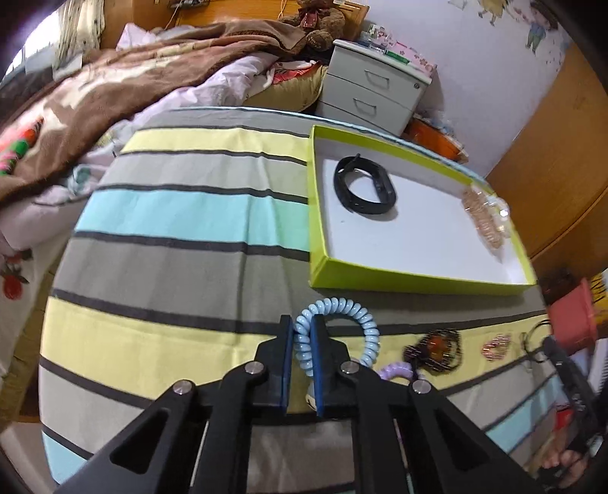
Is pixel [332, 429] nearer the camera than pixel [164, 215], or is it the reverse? Pixel [332, 429].
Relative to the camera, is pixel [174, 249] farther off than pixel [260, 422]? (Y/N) Y.
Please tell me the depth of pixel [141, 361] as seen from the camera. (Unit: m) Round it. Approximately 0.10 meters.
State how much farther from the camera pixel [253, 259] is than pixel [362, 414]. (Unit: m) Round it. Approximately 0.09 meters.
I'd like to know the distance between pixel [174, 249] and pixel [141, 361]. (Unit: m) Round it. Approximately 0.07 meters.
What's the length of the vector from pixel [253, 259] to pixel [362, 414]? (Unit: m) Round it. Approximately 0.11 meters.
